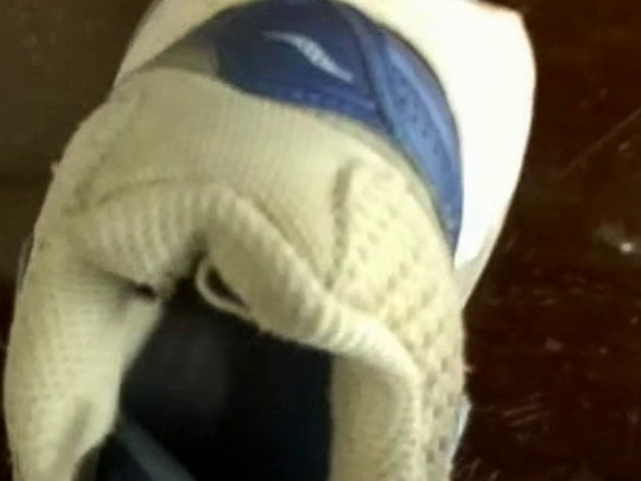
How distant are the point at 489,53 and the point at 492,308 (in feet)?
0.215

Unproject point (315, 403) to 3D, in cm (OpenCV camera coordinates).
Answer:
(-0.1, 3.2, 23.1)

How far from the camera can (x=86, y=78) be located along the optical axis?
285mm

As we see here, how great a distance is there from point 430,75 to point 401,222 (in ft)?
0.152

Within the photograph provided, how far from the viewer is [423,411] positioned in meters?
0.203

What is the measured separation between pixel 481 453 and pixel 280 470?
0.258ft

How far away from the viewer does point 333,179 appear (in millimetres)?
176

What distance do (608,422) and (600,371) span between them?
0.013 meters

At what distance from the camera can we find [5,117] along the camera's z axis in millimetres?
292

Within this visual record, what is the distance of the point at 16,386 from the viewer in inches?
8.15

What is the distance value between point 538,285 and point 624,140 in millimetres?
36

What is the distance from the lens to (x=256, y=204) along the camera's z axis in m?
0.169

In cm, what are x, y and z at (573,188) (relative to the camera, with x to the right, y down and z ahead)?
(5.3, -1.0, 27.2)

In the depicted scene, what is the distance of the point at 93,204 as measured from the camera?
17.5cm

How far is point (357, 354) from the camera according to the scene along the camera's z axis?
0.190m

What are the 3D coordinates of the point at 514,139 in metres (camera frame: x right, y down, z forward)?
(0.038, -0.020, 0.258)

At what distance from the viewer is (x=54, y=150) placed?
292mm

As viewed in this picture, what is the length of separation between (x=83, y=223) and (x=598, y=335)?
14.5 cm
